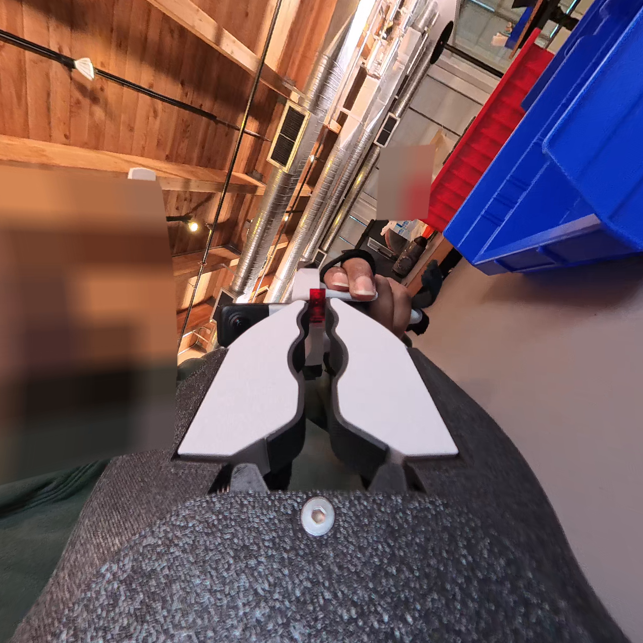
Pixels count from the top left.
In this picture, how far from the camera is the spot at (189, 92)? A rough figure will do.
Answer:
2.7 meters
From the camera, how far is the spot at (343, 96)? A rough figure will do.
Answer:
4.6 meters
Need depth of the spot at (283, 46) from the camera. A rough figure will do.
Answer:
3.3 meters
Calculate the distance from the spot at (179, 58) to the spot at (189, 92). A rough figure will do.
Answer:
0.3 meters
